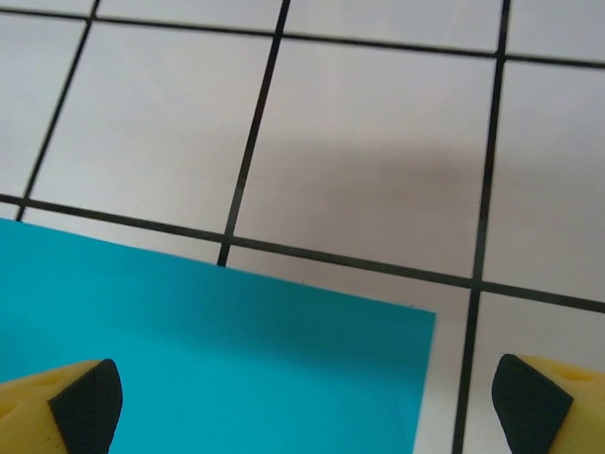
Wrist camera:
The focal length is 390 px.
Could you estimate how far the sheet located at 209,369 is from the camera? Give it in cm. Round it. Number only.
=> 15
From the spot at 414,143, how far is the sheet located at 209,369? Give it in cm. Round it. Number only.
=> 12
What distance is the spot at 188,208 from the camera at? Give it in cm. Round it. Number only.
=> 17
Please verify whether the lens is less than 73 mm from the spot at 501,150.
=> no
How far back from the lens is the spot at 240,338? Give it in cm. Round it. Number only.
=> 15
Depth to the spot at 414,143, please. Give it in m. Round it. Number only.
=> 0.16
